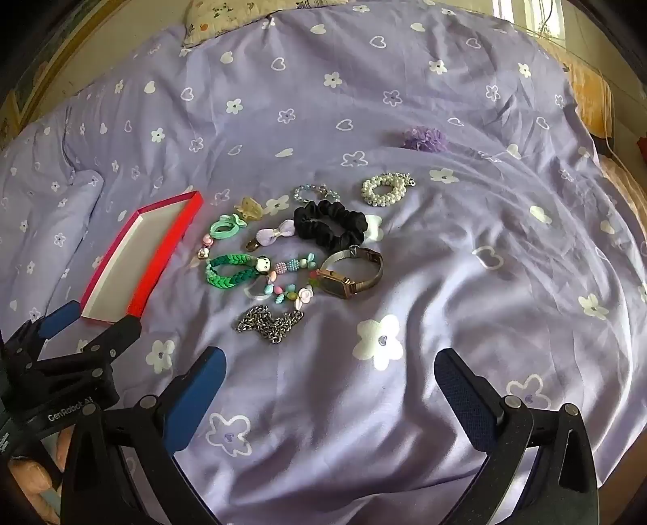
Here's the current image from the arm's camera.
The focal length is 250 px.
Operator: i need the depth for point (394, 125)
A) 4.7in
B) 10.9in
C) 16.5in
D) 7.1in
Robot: C) 16.5in
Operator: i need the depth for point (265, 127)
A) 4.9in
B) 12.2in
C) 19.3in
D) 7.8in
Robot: C) 19.3in
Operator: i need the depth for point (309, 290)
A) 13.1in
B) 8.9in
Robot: B) 8.9in
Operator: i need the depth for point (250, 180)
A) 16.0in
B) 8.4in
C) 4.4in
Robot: A) 16.0in
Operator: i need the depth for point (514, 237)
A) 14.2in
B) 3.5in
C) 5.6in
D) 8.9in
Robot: D) 8.9in
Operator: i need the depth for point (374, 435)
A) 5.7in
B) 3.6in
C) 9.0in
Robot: A) 5.7in
